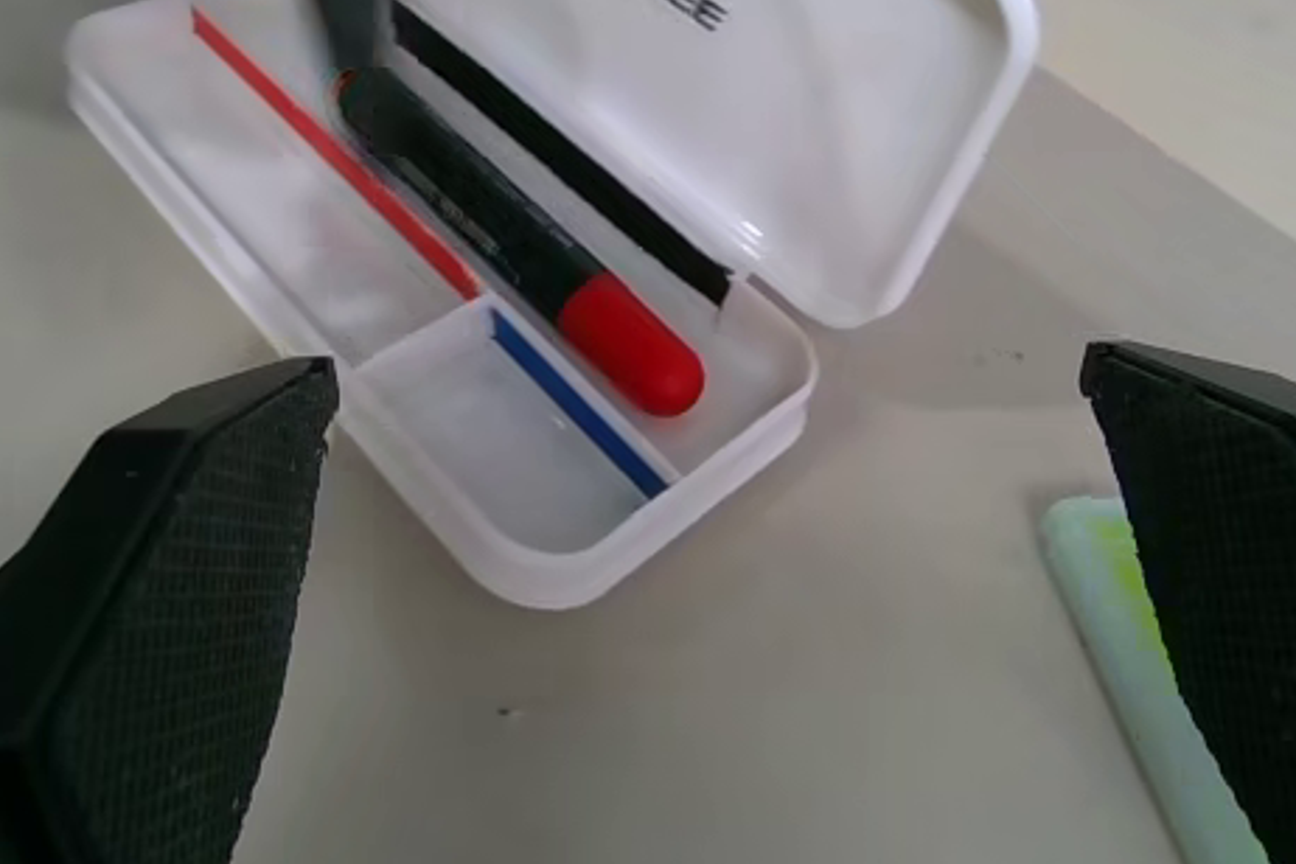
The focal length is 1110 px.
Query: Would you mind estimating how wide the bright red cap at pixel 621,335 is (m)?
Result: 0.018 m.
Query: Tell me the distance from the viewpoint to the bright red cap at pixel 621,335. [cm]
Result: 25.2 cm.
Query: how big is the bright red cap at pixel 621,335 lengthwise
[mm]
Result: 37 mm.
